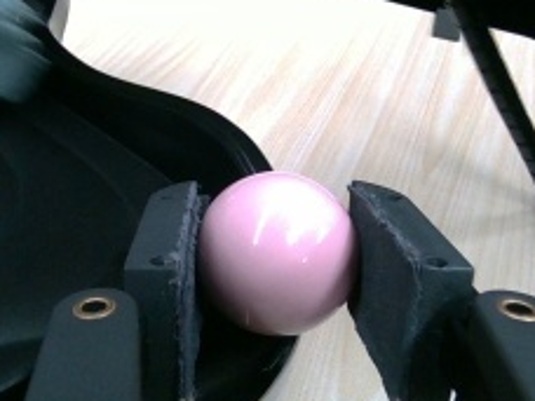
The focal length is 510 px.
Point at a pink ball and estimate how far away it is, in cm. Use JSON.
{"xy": [275, 235], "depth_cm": 9.1}
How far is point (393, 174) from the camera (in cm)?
30.1
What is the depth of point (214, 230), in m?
0.095
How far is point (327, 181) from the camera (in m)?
0.295
